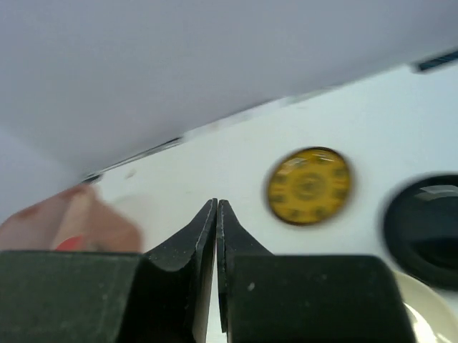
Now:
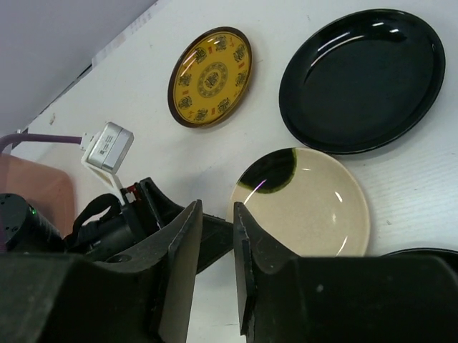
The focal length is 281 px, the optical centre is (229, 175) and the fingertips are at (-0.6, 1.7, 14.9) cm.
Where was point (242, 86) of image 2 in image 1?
[339, 201]
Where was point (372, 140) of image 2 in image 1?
out of view
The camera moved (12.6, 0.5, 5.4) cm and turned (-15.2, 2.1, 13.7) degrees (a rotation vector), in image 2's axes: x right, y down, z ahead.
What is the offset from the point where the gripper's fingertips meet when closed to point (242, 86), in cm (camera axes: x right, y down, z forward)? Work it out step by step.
Same point in image 1: (339, 201)
Lens distortion: small
With the camera's turn undone = (339, 201) rotated by (15.2, -2.1, -13.7) degrees = (324, 101)
Shift in x = 324 - 242 = 82 px
Pixels from centre = 324 - 229 = 95 px
Depth = (focal length × move right - pixels from centre × move ahead) / shift = (281 × 12.6 - 95 × 5.4) / 82 = (3540.6 - 513) / 82 = 3027.6 / 82 = 36.9 cm
Right of the camera = (x - centre x) × depth / focal length = (242 - 229) × 36.9 / 281 = 1.7 cm
Down from the camera = (y - centre y) × depth / focal length = (86 - 175) × 36.9 / 281 = -11.7 cm
From the fingertips = (right, down, depth) - fingertips = (1.7, -11.7, 36.9) - (-0.6, 1.7, 14.9) = (2.3, -13.4, 22.0) cm
Between the fingers? no
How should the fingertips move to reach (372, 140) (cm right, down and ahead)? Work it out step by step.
Same point in image 1: out of view, so can't triangulate
Estimated depth ≈ 25.4 cm
Right of the camera ≈ 13.1 cm
Down from the camera ≈ -3.2 cm
From the fingertips = (right, down, depth) - fingertips = (13.1, -3.2, 25.4) - (-0.6, 1.7, 14.9) = (13.7, -4.9, 10.5) cm
Between the fingers? no
